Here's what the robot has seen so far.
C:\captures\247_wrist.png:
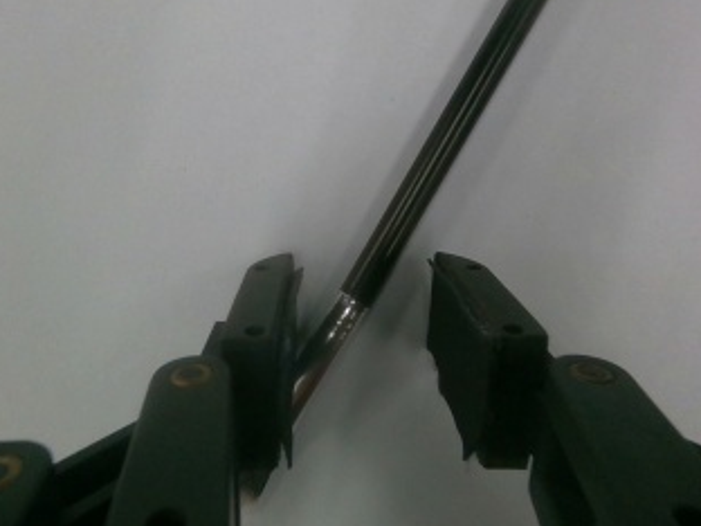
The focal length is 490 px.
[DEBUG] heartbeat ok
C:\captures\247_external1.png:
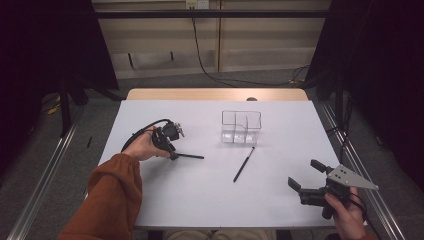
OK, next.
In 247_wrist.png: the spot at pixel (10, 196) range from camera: 0.104 meters
